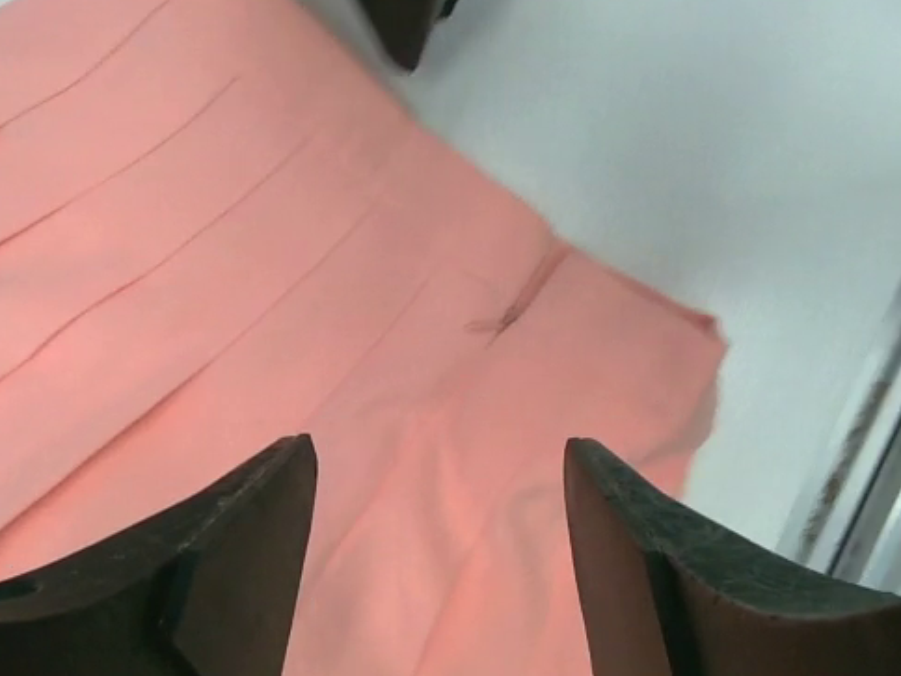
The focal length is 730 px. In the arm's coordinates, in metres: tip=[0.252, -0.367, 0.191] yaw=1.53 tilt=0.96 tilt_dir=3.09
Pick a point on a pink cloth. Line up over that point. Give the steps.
Pink cloth: at (168, 246)
Where the gripper would land: (444, 436)
Gap right in the image ≈ -0.117 m
Gap up in the image ≈ 0.081 m
Image right, in the arm's axes = (cos(yaw), sin(yaw)) = (cos(1.53), sin(1.53)) = (0.041, 0.999)
Image up, in the arm's axes = (-sin(yaw), cos(yaw)) = (-0.999, 0.041)
Move = gap right × image right + gap up × image up = -0.117 × (0.041, 0.999) + 0.081 × (-0.999, 0.041) = (-0.086, -0.114) m
Goal = tip + move = (0.252, -0.367) + (-0.086, -0.114) = (0.166, -0.481) m
Distance to move = √((-0.086)² + (-0.114)²) = 0.143 m
Lined up before moving (within 0.02 m)? 0.143 ≥ 0.02, so no
